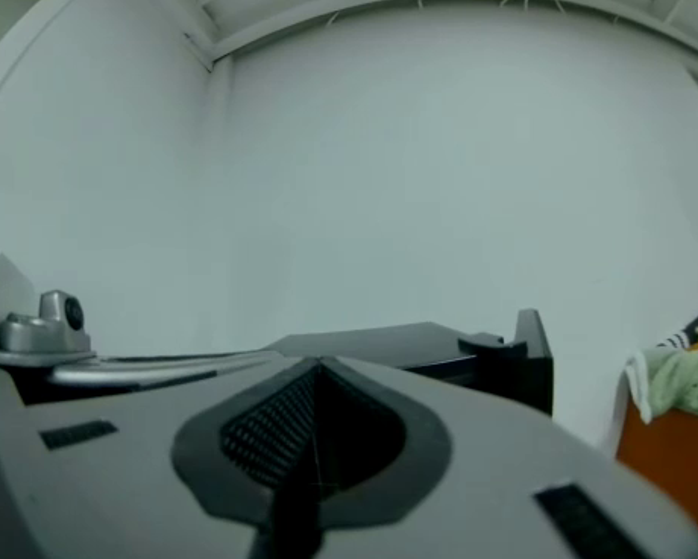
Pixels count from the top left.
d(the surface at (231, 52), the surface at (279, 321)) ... 1.633 m.
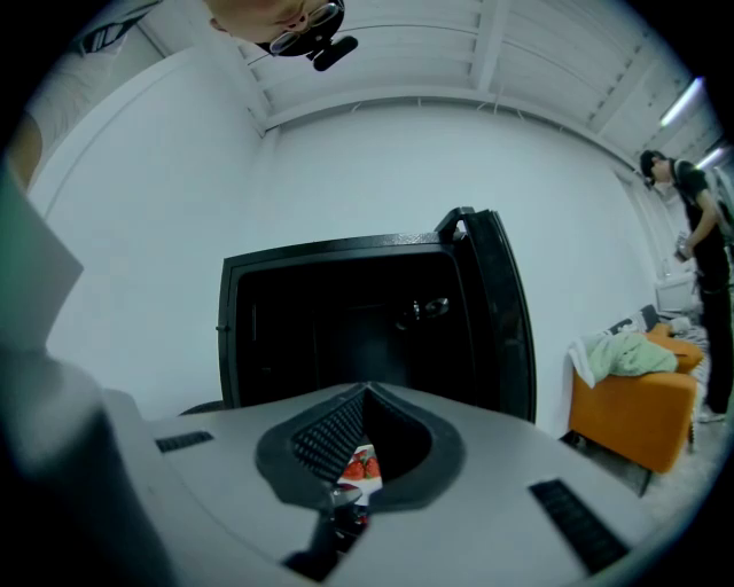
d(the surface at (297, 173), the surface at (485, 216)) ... 1.214 m.
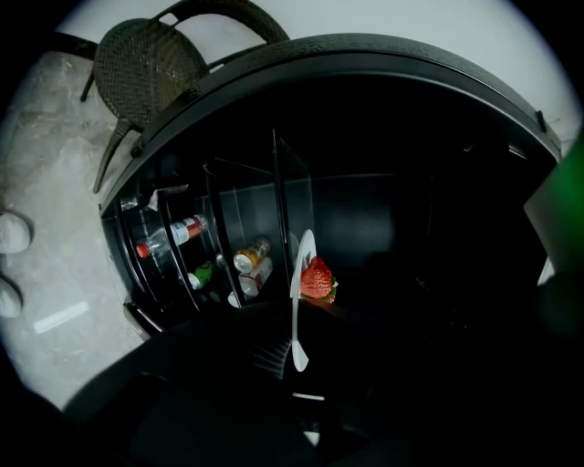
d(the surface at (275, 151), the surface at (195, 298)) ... 0.293 m.
